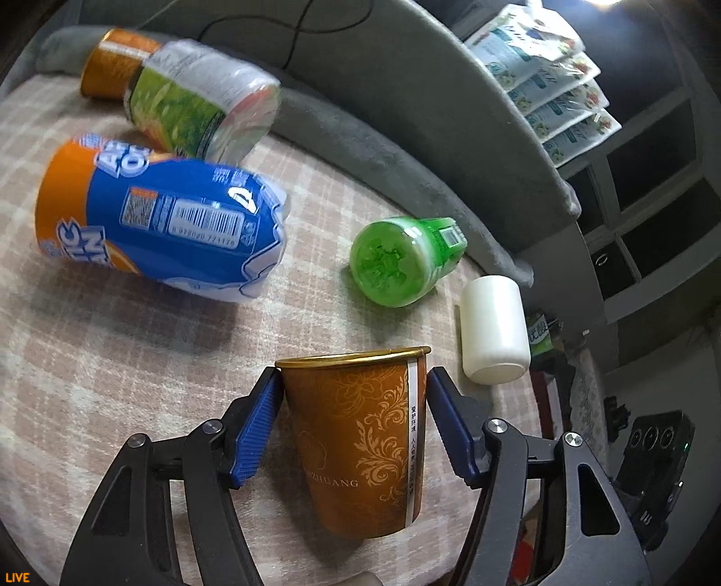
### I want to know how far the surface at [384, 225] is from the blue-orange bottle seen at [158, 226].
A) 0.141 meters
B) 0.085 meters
A

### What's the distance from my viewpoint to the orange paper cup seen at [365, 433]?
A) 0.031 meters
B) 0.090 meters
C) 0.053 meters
B

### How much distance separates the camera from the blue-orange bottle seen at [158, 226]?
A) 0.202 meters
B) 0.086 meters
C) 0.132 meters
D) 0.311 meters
B

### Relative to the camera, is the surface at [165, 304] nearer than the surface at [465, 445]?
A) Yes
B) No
B

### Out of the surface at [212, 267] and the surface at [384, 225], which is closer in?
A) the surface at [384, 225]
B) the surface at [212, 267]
B

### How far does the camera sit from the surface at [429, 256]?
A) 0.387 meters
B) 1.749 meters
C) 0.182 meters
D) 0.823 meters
C

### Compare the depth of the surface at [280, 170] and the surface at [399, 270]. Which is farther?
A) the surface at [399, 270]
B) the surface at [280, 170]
B

